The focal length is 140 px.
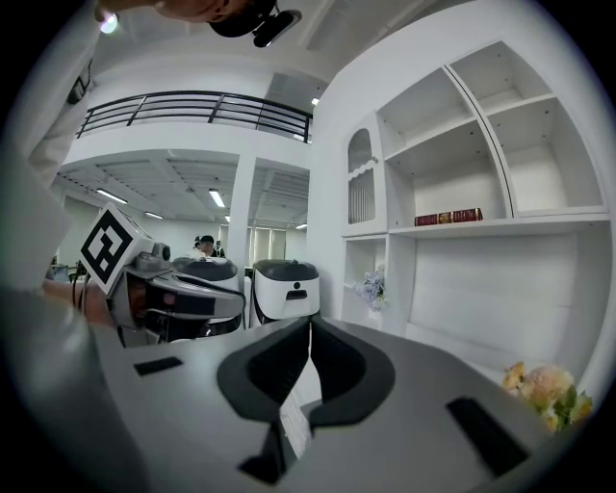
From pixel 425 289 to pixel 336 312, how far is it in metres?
0.826

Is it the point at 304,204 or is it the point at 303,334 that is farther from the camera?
the point at 304,204

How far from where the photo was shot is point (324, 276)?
1.463 m

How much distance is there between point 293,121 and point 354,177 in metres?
2.413

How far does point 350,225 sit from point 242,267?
1406 mm

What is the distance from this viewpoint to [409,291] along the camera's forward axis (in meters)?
0.604

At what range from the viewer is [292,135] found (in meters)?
2.148

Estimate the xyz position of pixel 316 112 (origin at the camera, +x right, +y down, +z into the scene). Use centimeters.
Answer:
(7.9, -229.3, 195.9)

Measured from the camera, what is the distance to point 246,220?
5.429 ft

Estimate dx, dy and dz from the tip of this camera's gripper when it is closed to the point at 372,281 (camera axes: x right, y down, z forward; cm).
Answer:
(24.4, 8.3, 42.2)

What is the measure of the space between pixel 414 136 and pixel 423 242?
0.595m

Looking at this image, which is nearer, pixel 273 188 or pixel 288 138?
pixel 288 138

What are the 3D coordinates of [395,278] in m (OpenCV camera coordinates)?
(0.345, 0.134, 0.545)

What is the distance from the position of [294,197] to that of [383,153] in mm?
3267

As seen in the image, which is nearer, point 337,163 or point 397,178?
point 397,178

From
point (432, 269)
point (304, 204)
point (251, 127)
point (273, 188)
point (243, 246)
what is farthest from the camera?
point (304, 204)

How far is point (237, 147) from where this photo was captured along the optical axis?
1.562 metres

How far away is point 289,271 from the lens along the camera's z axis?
1.078 metres

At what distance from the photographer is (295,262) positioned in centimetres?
113.6

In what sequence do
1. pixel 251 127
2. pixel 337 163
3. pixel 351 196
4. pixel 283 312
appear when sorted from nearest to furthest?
1. pixel 351 196
2. pixel 283 312
3. pixel 337 163
4. pixel 251 127

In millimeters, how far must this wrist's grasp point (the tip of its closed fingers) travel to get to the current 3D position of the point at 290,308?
1034

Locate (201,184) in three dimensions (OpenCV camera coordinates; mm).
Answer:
(-2523, -1424, 2722)

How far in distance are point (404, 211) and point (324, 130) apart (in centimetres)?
174.0

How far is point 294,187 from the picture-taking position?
300.0 cm

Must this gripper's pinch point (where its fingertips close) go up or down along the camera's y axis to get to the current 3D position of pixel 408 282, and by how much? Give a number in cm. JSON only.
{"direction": "down", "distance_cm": 11.7}

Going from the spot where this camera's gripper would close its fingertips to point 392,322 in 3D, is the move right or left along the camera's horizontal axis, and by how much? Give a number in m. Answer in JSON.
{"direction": "right", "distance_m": 0.360}

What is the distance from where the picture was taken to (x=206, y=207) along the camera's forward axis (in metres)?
4.092
